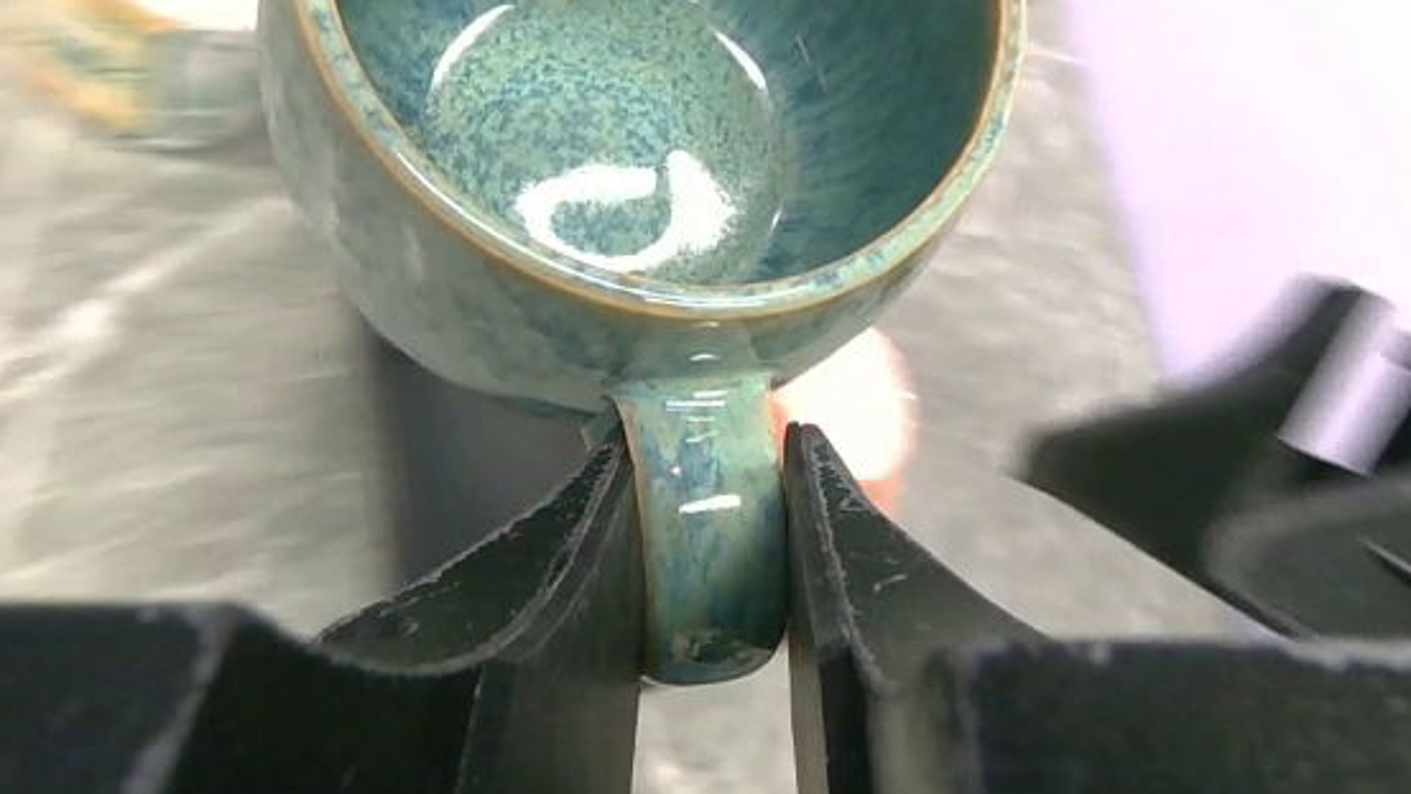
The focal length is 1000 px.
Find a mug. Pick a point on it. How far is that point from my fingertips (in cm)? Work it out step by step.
Where the fingertips would meet: at (724, 442), depth ~ 14.9 cm
Mug: at (641, 16), depth ~ 18.8 cm
Ahead = object depth - fingertip depth = 18.8 - 14.9 = 3.9 cm
Right of the fingertips ~ -1.7 cm
Down from the fingertips ~ -7.5 cm
Total distance = sqrt(ahead**2 + right**2 + down**2) = sqrt(3.9**2 + (-1.7)**2 + (-7.5)**2) = 8.6 cm
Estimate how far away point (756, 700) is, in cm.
47.1
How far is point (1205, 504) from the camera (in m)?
0.28
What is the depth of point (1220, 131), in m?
0.80
